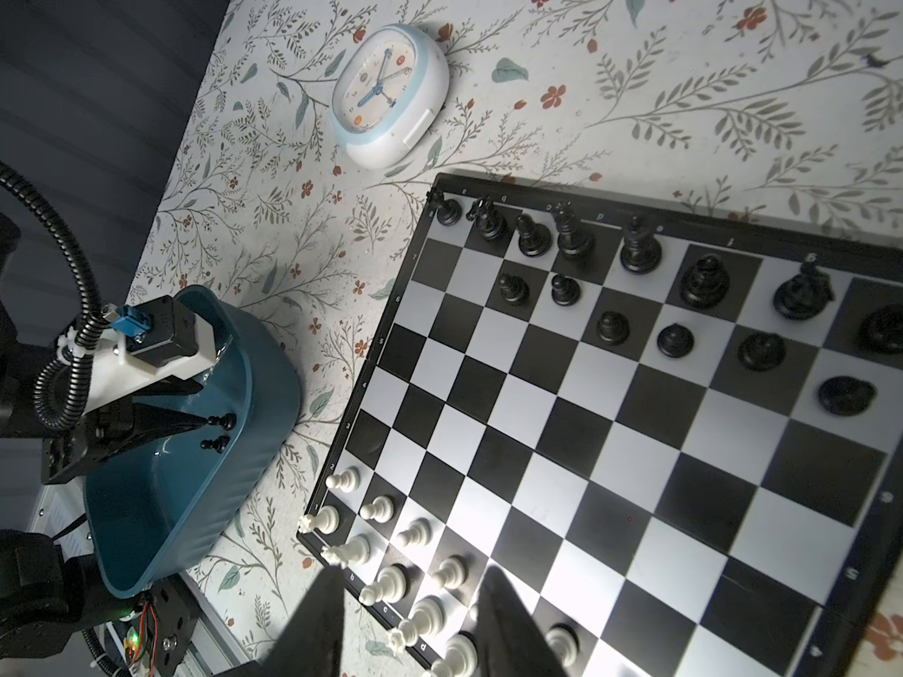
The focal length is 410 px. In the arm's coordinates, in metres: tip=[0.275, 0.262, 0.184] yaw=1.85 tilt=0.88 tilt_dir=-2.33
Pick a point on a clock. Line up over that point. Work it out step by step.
Clock: pixel (393, 79)
Going straight down, the gripper lands at: (556, 520)
Gap right in the picture ≈ -0.093 m
Gap up in the picture ≈ 0.308 m
Picture right, in the arm's axes = (cos(yaw), sin(yaw)) = (cos(1.85), sin(1.85)) = (-0.276, 0.961)
Picture up, in the arm's axes = (-sin(yaw), cos(yaw)) = (-0.961, -0.276)
Move = gap right × picture right + gap up × picture up = -0.093 × (-0.276, 0.961) + 0.308 × (-0.961, -0.276) = (-0.270, -0.174) m
New position = tip + move = (0.275, 0.262) + (-0.270, -0.174) = (0.005, 0.088) m
Distance to move = √((-0.270)² + (-0.174)²) = 0.321 m
Lined up before moving (within 0.02 m)? 0.321 ≥ 0.02, so no
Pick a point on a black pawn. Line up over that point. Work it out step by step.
Black pawn: pixel (673, 340)
Going straight down, the gripper lands at: (556, 520)
Gap right in the picture ≈ 0.066 m
Gap up in the picture ≈ 0.083 m
Picture right, in the arm's axes = (cos(yaw), sin(yaw)) = (cos(1.85), sin(1.85)) = (-0.276, 0.961)
Picture up, in the arm's axes = (-sin(yaw), cos(yaw)) = (-0.961, -0.276)
Move = gap right × picture right + gap up × picture up = 0.066 × (-0.276, 0.961) + 0.083 × (-0.961, -0.276) = (-0.098, 0.041) m
New position = tip + move = (0.275, 0.262) + (-0.098, 0.041) = (0.177, 0.303) m
Distance to move = √((-0.098)² + 0.041²) = 0.106 m
Lined up before moving (within 0.02 m)? 0.106 ≥ 0.02, so no
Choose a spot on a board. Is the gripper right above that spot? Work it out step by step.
Board: pixel (690, 515)
Going straight down, the gripper lands at: (556, 520)
Gap right in the picture ≈ 0.062 m
Gap up in the picture ≈ 0.005 m
Picture right, in the arm's axes = (cos(yaw), sin(yaw)) = (cos(1.85), sin(1.85)) = (-0.276, 0.961)
Picture up, in the arm's axes = (-sin(yaw), cos(yaw)) = (-0.961, -0.276)
Move = gap right × picture right + gap up × picture up = 0.062 × (-0.276, 0.961) + 0.005 × (-0.961, -0.276) = (-0.022, 0.058) m
New position = tip + move = (0.275, 0.262) + (-0.022, 0.058) = (0.253, 0.320) m
Distance to move = √((-0.022)² + 0.058²) = 0.062 m
Lined up (within 0.02 m)? 0.062 ≥ 0.02, so no
